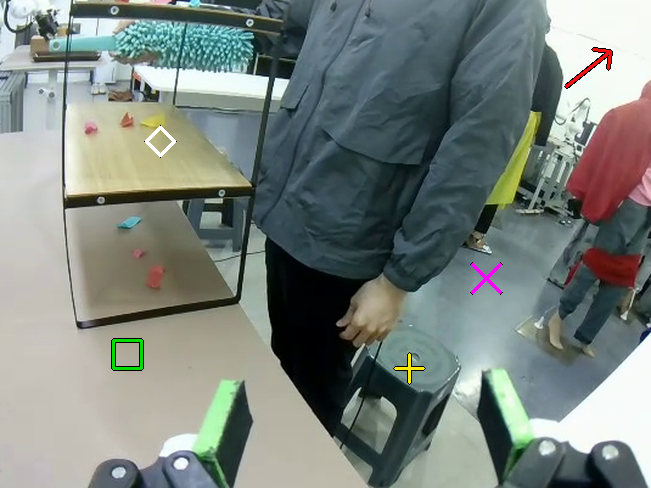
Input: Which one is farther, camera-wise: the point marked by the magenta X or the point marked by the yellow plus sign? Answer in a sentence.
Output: Between the point marked by the magenta X and the point marked by the yellow plus sign, the one lying at greater depth is the point marked by the magenta X.
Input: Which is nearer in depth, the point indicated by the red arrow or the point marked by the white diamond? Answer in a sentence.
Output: Of the point indicated by the red arrow and the point marked by the white diamond, the shallower in depth is the point marked by the white diamond.
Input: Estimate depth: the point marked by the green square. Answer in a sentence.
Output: The z-distance from the camera to the point marked by the green square is 430 millimetres.
